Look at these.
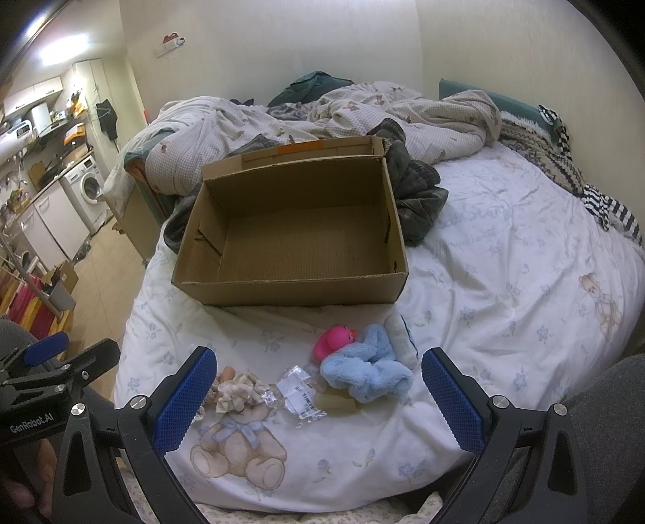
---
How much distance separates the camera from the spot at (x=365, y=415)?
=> 229mm
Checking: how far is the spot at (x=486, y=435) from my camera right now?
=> 53mm
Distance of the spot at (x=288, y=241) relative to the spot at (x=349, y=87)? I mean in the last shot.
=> 1399mm
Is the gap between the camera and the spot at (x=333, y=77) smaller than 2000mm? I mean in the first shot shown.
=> yes
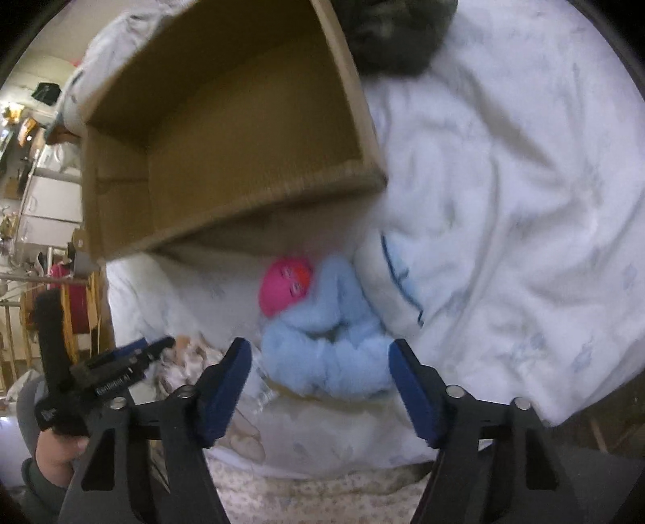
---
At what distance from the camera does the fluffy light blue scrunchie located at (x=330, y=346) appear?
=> 135mm
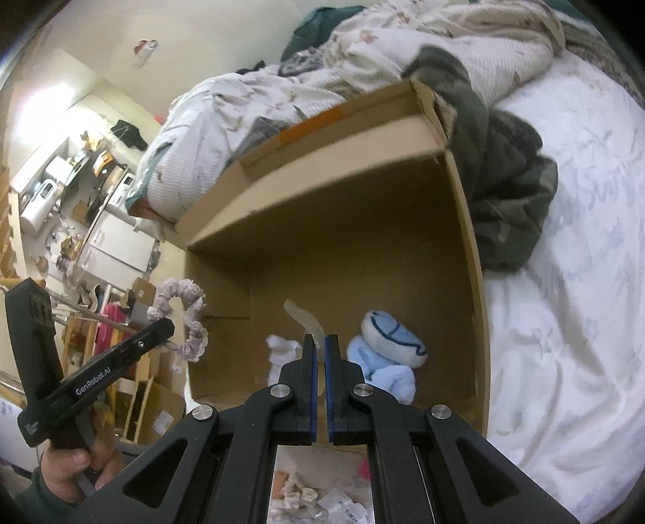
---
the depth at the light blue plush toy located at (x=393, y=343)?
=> 191mm
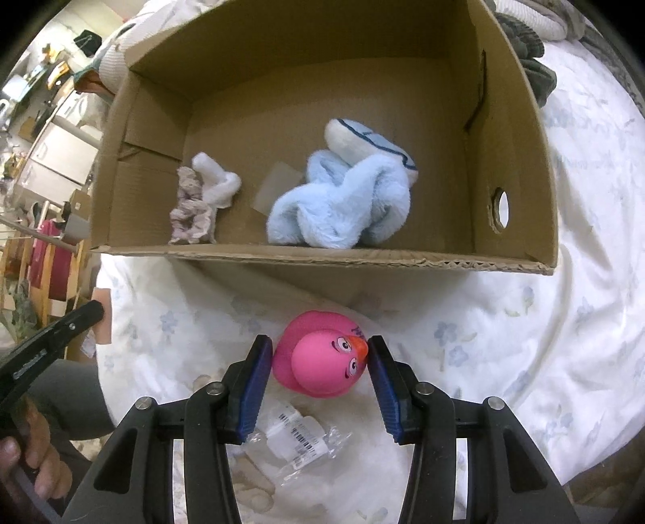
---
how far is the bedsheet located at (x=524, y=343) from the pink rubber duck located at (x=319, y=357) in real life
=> 143mm
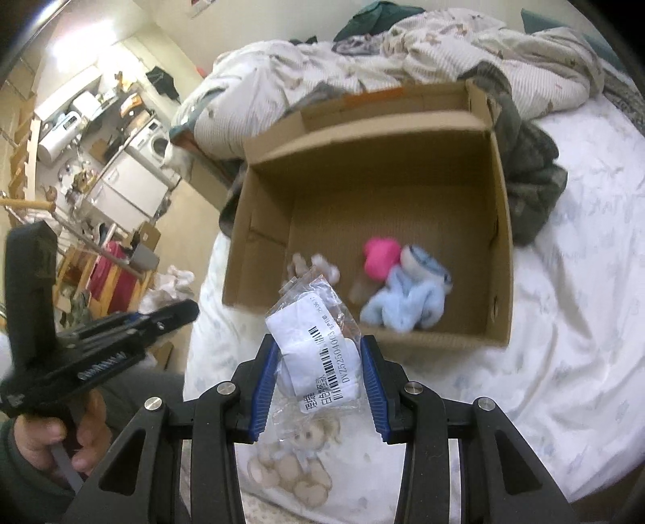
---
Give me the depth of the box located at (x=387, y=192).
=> 301mm
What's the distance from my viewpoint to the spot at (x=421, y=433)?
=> 56mm
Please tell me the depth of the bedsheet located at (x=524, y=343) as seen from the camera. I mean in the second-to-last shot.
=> 123mm
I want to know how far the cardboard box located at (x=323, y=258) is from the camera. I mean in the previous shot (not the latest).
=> 80mm
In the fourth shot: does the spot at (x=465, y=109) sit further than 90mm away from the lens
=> yes
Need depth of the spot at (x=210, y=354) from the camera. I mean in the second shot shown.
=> 200mm
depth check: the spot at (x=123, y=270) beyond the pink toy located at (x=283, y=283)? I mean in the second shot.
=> yes
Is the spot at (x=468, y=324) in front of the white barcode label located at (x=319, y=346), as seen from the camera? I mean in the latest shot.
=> no
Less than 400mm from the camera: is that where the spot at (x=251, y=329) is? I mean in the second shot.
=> yes
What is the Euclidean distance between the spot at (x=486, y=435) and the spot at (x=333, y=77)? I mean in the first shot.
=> 1759mm
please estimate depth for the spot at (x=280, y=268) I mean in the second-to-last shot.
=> 177mm
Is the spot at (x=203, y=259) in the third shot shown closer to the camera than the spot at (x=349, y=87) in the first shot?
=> yes
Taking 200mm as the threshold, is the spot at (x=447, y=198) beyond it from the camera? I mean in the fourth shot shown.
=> no
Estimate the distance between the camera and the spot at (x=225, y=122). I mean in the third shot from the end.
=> 504mm
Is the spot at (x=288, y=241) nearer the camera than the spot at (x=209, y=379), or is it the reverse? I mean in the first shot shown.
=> the spot at (x=209, y=379)
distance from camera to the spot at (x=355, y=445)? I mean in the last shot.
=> 219mm
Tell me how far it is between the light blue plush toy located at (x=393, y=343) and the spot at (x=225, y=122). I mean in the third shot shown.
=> 624mm
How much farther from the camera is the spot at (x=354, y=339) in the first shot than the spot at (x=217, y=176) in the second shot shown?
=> 58mm
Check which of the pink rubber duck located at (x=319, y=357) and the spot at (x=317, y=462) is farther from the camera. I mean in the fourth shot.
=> the spot at (x=317, y=462)
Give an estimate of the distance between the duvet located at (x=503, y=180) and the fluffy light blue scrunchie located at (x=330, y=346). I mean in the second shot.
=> 160mm
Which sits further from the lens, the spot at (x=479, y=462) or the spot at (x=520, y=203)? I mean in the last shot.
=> the spot at (x=520, y=203)
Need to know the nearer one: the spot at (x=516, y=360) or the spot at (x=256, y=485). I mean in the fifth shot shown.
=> the spot at (x=516, y=360)
